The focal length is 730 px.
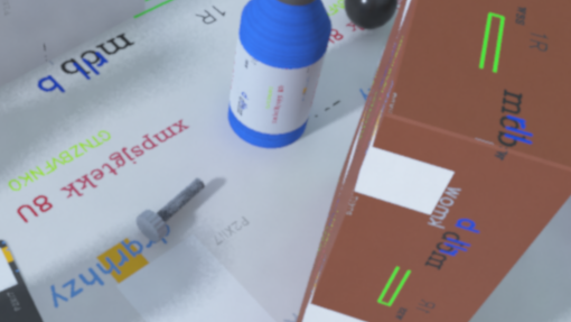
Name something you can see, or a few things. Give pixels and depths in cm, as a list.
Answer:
- ball (371, 1): 54.2 cm
- bottle (280, 54): 41.9 cm
- box (449, 158): 21.7 cm

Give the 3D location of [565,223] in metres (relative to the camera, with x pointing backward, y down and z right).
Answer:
(-0.483, 0.041, 0.179)

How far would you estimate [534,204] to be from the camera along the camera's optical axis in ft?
0.73

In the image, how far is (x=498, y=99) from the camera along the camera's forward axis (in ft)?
0.73

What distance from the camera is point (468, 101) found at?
21.9 centimetres

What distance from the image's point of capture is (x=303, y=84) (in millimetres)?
444

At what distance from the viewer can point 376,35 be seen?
56.9cm

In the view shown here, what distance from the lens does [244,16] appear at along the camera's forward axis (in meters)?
0.43

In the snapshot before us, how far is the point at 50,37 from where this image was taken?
489 mm

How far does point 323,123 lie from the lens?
1.656 ft
